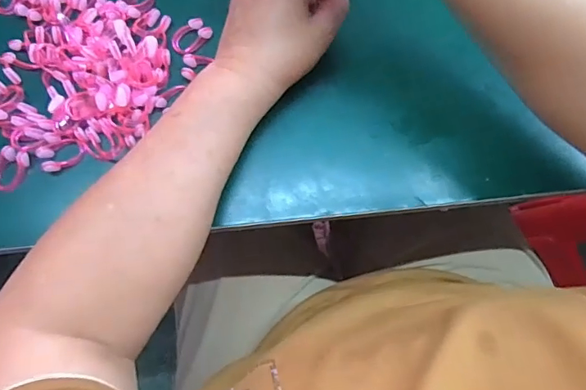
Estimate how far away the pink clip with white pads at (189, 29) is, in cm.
41.9
